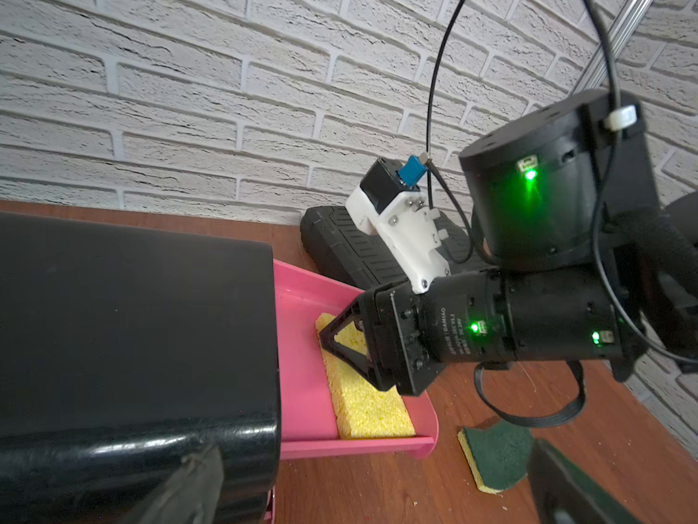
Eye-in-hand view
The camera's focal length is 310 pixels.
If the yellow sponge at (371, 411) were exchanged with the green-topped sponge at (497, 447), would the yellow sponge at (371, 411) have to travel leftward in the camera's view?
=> no
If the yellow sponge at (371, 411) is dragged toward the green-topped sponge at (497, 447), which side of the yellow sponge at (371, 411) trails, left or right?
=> left
